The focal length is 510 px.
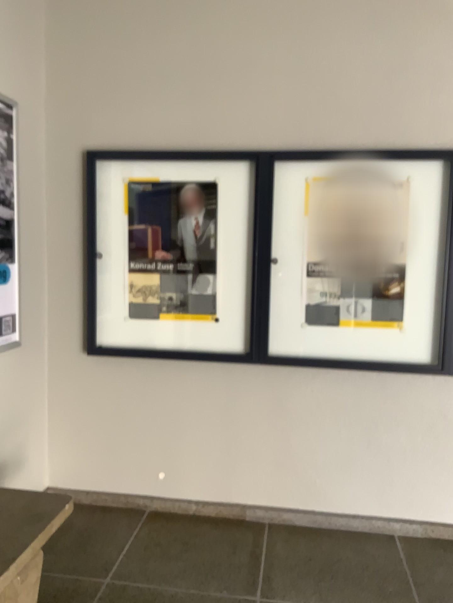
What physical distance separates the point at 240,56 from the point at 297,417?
1.93 metres

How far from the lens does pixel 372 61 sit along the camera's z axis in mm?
2555

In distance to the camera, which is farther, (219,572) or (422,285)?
(422,285)

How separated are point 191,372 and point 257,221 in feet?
2.97

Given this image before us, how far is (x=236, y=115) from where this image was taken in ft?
8.79

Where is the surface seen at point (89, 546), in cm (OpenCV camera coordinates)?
(-67, 121, 250)

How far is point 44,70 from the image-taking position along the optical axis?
2791mm

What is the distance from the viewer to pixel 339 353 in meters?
2.71

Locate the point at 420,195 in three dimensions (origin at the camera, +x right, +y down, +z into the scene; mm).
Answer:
(969, -525, 2574)

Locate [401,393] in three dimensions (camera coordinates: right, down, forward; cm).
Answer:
(91, 49, 269)

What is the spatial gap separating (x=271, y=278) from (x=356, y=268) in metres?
0.44

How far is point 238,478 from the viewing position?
2.86 meters

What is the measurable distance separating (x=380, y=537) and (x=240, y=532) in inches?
28.3

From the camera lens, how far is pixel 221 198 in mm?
2729

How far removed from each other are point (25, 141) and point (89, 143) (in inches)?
12.8

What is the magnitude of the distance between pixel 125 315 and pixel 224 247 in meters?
0.67

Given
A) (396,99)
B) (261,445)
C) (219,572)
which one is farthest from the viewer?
(261,445)

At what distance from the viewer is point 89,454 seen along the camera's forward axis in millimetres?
2965

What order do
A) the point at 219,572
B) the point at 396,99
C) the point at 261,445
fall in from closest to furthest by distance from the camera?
the point at 219,572
the point at 396,99
the point at 261,445

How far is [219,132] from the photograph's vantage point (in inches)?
106

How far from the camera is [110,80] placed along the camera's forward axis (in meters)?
2.75

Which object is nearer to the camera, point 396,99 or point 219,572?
point 219,572
